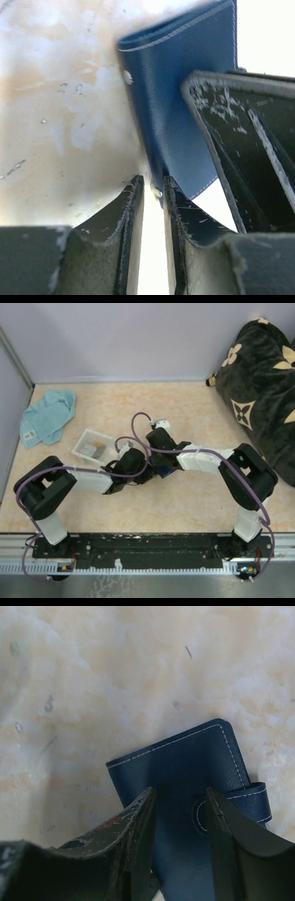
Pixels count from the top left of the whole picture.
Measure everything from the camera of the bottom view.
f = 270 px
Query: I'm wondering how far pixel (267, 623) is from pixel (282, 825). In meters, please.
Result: Looks like 0.122 meters.
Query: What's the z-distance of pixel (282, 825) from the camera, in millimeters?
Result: Maybe 156 millimeters.
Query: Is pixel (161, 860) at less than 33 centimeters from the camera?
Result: Yep.
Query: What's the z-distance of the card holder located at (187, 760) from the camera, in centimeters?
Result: Roughly 15.1 centimeters.
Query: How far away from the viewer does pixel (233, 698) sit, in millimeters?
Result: Around 152 millimeters.
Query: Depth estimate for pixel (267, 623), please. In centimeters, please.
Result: About 14.2 centimeters.
